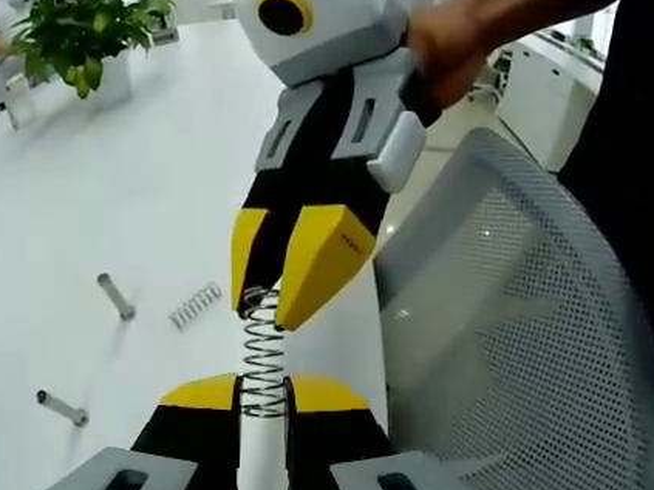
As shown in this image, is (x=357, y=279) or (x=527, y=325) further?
(x=357, y=279)

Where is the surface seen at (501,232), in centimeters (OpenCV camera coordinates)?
(13.6, -0.7, 22.7)

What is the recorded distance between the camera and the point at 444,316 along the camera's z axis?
282mm

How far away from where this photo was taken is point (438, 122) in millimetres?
2228

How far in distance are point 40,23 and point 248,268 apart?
2.277 ft

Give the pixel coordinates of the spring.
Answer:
[265,359]

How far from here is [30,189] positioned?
0.37 meters

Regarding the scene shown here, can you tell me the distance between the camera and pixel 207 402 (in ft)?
0.27

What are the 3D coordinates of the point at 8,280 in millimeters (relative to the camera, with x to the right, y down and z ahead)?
(-378, 53, 252)

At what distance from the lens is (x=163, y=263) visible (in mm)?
302

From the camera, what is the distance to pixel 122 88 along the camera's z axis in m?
0.58

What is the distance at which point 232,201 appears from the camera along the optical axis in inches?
14.67

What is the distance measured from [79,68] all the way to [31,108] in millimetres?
298

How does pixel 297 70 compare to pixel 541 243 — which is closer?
pixel 297 70

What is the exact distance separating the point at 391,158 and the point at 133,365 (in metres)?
0.25

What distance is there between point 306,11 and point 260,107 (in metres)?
0.48

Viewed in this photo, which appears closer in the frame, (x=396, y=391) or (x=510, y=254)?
(x=510, y=254)

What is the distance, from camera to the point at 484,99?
8.909 feet
